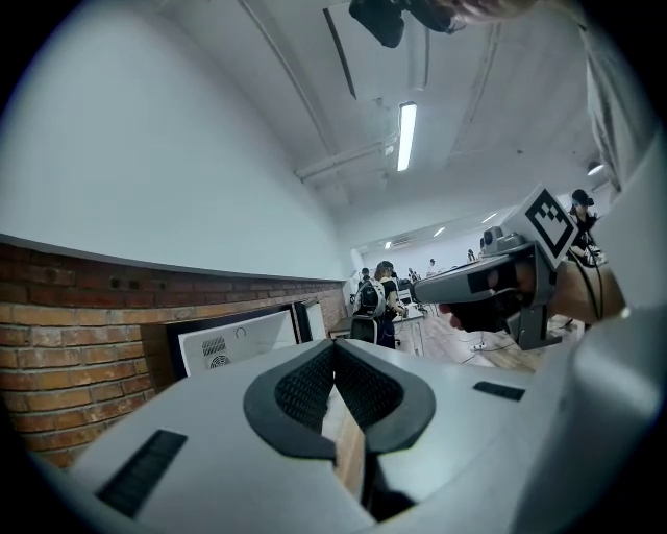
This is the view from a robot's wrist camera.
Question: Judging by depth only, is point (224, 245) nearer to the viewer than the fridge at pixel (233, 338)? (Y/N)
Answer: N.

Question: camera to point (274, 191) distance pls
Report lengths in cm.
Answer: About 123.0 cm.

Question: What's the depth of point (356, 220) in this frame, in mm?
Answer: Somewhere near 3318 mm.

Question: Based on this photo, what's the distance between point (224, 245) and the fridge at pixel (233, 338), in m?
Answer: That's roughly 0.425 m.

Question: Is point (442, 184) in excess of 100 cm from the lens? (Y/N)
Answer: Y.

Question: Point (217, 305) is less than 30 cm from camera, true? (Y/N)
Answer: N.

